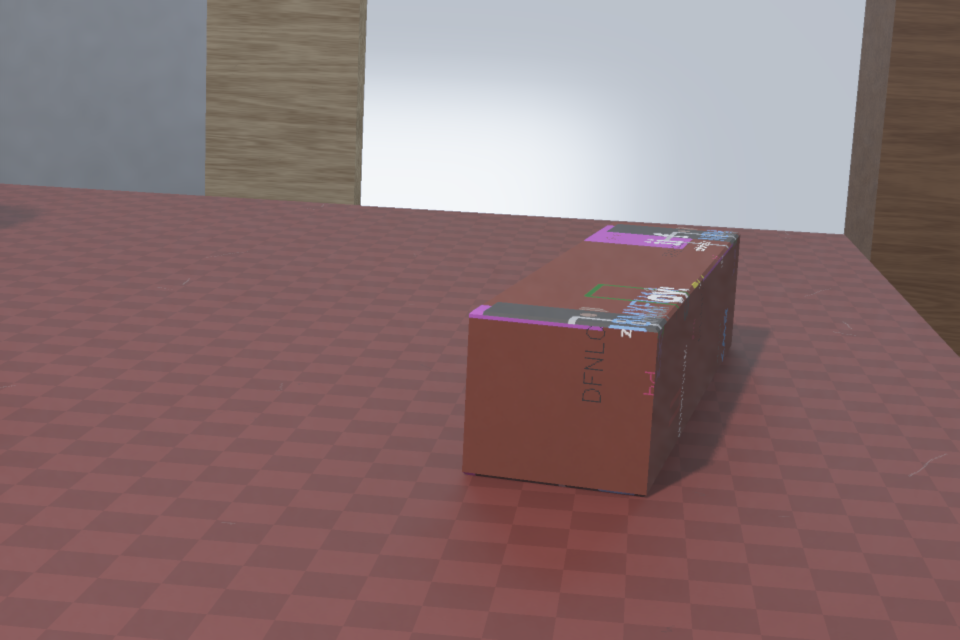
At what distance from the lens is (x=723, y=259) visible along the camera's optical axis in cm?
47.9

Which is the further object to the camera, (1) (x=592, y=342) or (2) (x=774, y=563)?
(1) (x=592, y=342)

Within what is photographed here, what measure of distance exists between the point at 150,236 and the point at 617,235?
0.986ft

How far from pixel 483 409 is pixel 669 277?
8.5 centimetres

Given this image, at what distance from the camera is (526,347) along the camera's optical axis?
1.184 feet

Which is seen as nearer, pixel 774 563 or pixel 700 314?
pixel 774 563

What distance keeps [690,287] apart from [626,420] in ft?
0.215

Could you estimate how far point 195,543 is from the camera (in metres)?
0.316

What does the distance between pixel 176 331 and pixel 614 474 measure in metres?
0.211

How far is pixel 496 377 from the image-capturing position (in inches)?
14.35

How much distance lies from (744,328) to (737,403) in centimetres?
11.9

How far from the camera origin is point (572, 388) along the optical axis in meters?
0.360

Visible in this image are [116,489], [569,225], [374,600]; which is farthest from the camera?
[569,225]

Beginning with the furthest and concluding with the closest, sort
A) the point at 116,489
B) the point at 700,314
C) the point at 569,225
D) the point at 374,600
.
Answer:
the point at 569,225
the point at 700,314
the point at 116,489
the point at 374,600

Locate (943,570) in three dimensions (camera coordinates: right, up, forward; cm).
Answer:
(9.8, -5.3, 32.1)

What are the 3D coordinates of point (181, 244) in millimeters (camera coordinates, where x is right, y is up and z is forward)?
(-139, 35, 704)

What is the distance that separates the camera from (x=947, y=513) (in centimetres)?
35.9

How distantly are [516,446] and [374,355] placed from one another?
0.453 ft

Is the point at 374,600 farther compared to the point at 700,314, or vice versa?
the point at 700,314

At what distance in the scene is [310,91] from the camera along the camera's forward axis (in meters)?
3.150

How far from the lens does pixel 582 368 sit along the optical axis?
358 millimetres

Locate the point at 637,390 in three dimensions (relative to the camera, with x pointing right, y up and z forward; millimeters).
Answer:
(37, -17, 356)

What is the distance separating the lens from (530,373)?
1.187 ft
